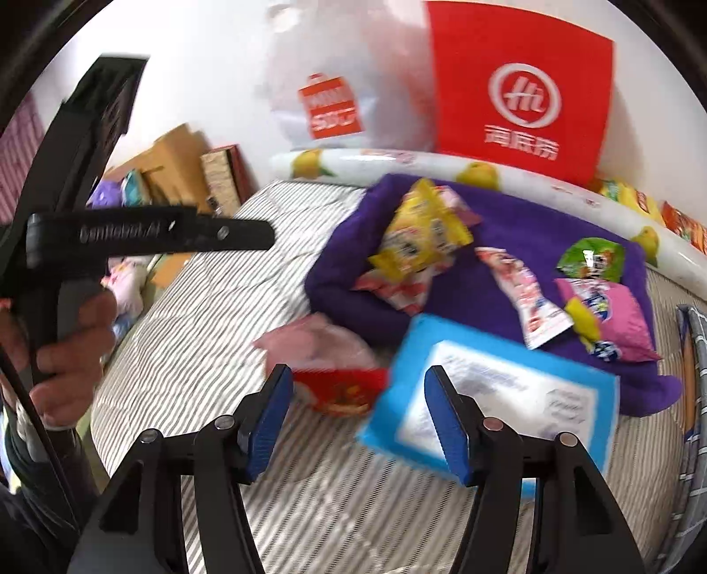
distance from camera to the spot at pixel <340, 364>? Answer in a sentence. The spot at pixel <340, 364> lies at roughly 17.1 centimetres from the camera.
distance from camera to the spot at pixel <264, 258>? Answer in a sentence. The spot at pixel <264, 258> lies at roughly 32.3 centimetres from the camera.
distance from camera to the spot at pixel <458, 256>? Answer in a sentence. The spot at pixel <458, 256> lies at roughly 26.7 centimetres from the camera.
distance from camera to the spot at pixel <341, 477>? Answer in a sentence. The spot at pixel <341, 477> lies at roughly 16.7 centimetres from the camera.
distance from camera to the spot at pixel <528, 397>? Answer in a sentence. The spot at pixel <528, 397> lies at roughly 12.6 centimetres from the camera.
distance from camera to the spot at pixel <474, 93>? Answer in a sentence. The spot at pixel <474, 93> lies at roughly 23.5 centimetres from the camera.
